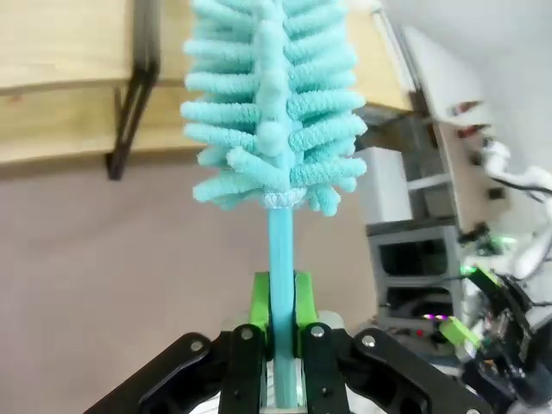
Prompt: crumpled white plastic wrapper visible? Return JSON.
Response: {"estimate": false}

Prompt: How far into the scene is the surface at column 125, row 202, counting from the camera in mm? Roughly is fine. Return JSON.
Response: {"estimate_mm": 523}

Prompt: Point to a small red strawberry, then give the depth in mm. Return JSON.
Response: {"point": null, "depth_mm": null}

